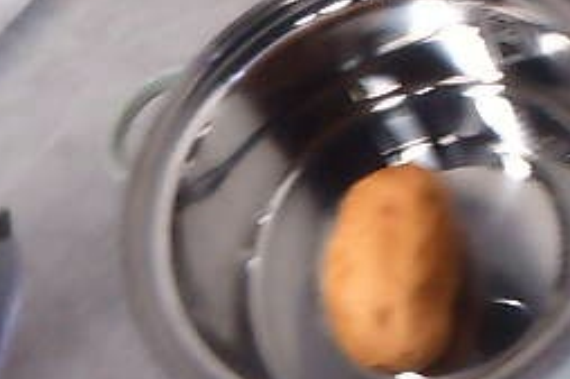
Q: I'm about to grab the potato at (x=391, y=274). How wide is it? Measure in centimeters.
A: Approx. 6.1 centimeters.
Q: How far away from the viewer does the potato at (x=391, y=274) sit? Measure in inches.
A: Approx. 16.7 inches.
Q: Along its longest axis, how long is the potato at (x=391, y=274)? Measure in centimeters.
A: Approx. 8.5 centimeters.
